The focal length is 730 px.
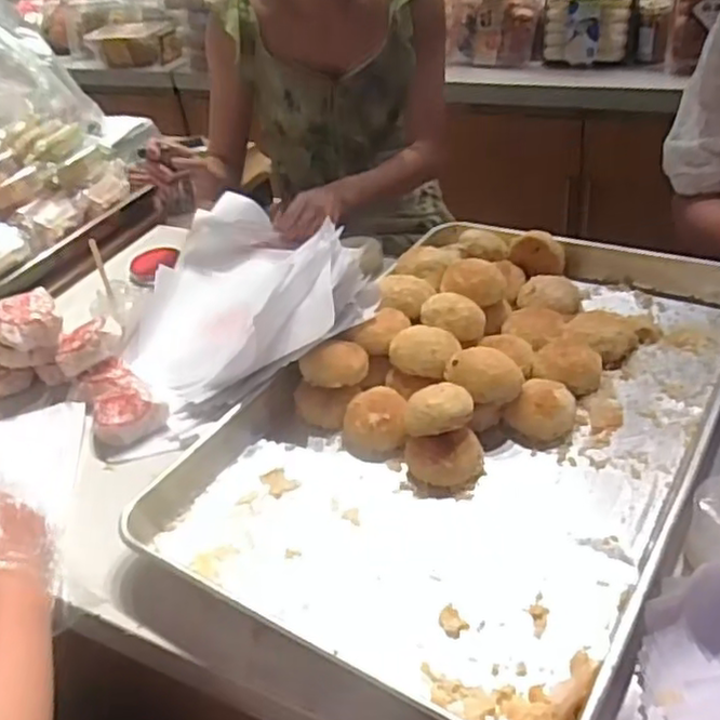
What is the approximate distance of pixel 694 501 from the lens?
0.549 metres

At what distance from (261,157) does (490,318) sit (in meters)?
0.728

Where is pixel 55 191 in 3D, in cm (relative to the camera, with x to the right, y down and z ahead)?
(-45.2, -24.9, 108.4)

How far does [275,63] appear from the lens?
111.3 centimetres

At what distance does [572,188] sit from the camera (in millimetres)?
1671

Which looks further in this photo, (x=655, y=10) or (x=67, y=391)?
(x=655, y=10)

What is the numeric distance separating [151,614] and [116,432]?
0.698ft

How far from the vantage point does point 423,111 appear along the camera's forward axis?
1.121 meters

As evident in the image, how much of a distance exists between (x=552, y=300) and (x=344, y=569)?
39.5 centimetres

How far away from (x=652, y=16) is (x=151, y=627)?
1517 millimetres

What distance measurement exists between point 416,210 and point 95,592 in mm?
868

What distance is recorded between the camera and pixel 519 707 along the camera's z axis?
0.480 m

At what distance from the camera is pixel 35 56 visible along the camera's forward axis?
122.2cm

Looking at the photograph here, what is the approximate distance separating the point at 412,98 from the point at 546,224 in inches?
28.92

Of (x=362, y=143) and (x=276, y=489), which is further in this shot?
(x=362, y=143)

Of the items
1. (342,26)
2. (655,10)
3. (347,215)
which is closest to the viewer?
(342,26)

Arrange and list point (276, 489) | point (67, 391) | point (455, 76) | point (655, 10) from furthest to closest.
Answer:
1. point (455, 76)
2. point (655, 10)
3. point (67, 391)
4. point (276, 489)

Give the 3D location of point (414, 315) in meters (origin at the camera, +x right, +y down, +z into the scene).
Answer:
(0.059, -0.049, 0.795)

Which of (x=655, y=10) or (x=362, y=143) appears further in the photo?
(x=655, y=10)

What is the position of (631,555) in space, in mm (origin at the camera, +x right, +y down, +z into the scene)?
(210, 151, 565)

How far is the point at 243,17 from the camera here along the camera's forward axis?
1.077m

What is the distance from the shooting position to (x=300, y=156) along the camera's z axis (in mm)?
1224

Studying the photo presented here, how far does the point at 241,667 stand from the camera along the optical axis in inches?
21.59
